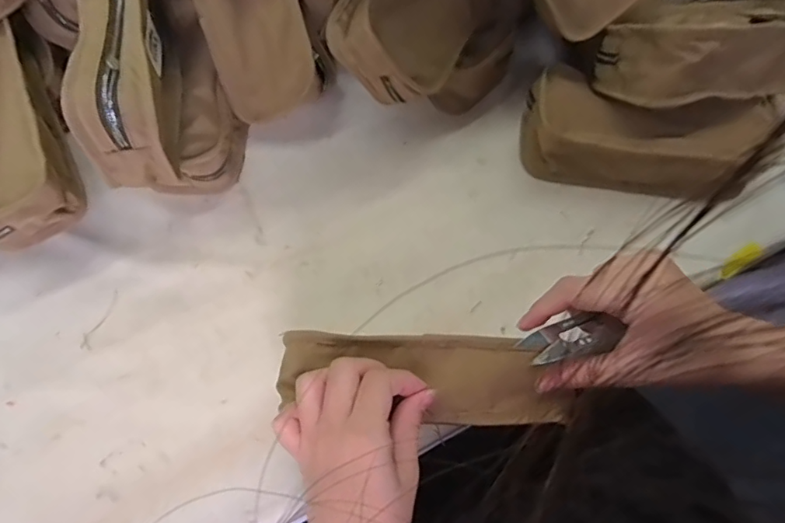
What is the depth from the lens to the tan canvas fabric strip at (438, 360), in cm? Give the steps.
Opposite edges: (277, 384), (575, 393)
Physical size parallel to the image plane ≈ 19.0 cm
Apparent size = √((575 − 277)² + (393 − 384)²) = 298 px
Focal length ≈ 520 px
Distance = focal length × physical size / apparent size = 520 × 19.0 / 298 = 33.2 cm
